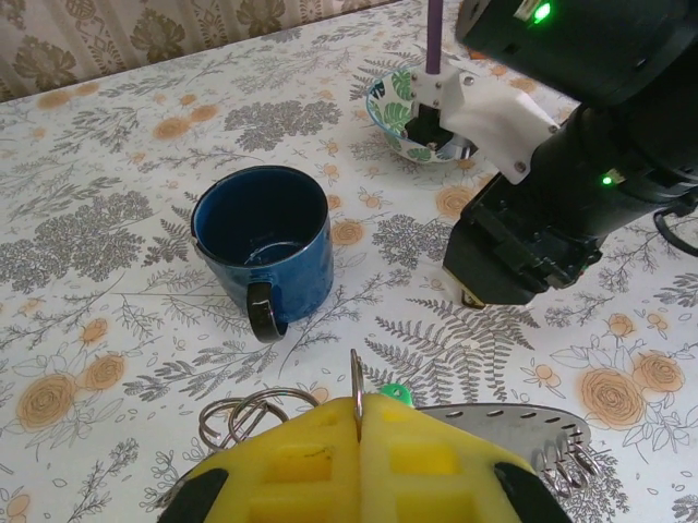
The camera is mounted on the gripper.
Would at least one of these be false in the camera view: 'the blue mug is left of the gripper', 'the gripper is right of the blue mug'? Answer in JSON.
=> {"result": "no"}
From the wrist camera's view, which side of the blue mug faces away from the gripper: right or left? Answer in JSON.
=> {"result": "left"}
